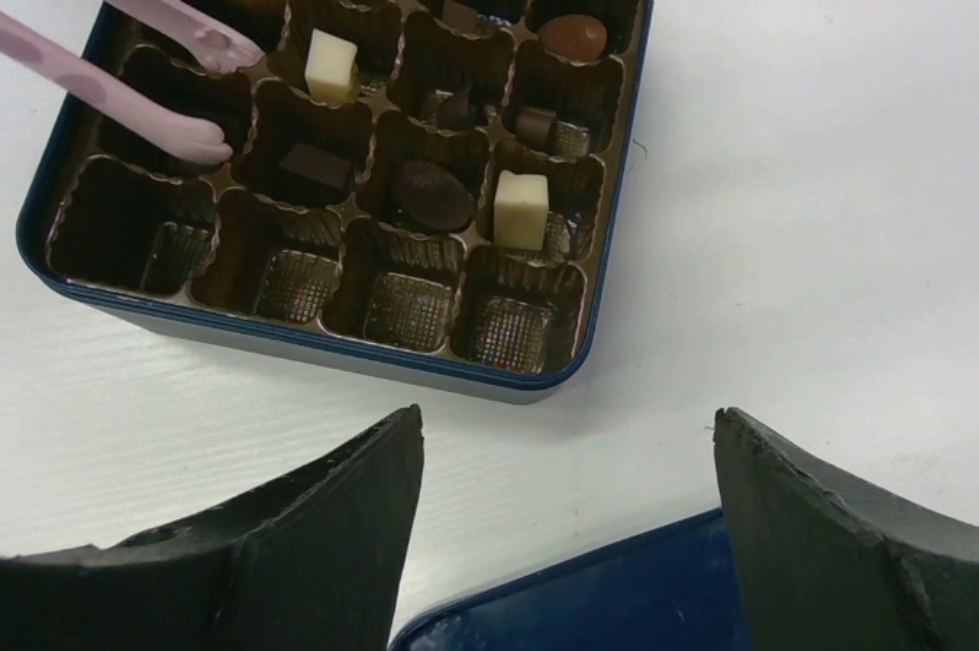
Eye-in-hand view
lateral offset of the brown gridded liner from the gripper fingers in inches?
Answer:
6.1 inches left
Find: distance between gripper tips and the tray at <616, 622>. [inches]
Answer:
Approx. 5.4 inches
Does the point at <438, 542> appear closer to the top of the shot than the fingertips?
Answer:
No
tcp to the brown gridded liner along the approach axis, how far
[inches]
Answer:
Approx. 4.3 inches
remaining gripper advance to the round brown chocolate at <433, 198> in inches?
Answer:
Approx. 4.8 inches
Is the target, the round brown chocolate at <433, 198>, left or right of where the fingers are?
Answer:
Left
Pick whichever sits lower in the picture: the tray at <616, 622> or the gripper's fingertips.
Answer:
The tray at <616, 622>
